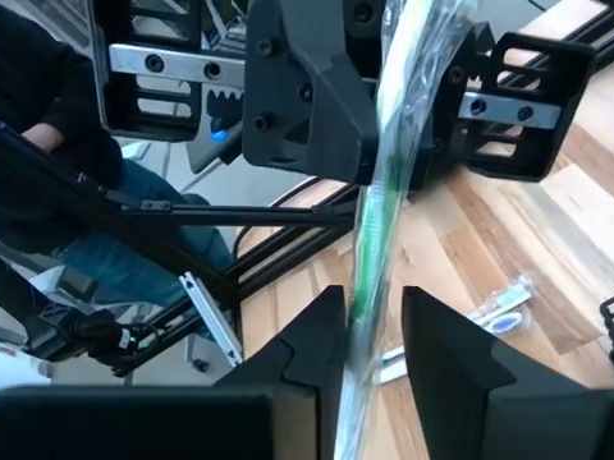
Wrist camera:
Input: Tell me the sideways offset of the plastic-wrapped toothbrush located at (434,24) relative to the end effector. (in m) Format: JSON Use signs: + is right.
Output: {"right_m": 0.011}
